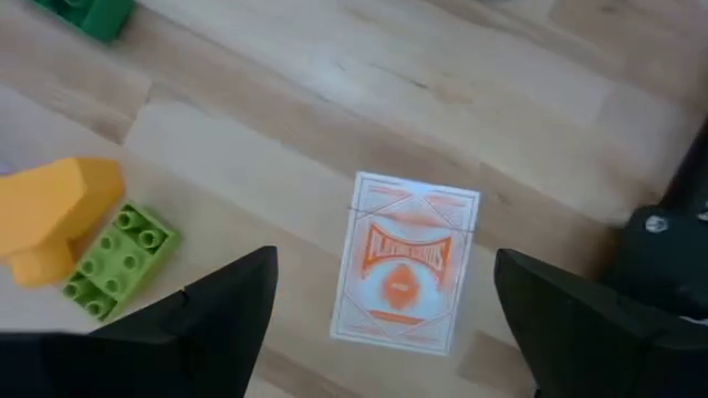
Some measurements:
Q: Estimate how far from the lens the yellow-orange block located at column 55, row 216 is. Report lengths in cm. Number only.
A: 18.1
Q: What's the distance from my viewpoint to the pink-and-white card located at column 408, row 260 (cm)? Number only.
A: 20.7
Q: Okay, the light-green block located at column 120, row 263 versus the spot at pixel column 202, row 292: which one's closer to the camera?
A: spot at pixel column 202, row 292
Q: camera to the spot at pixel column 566, row 136 distance pls
Report lengths in cm. Number only.
A: 20.5
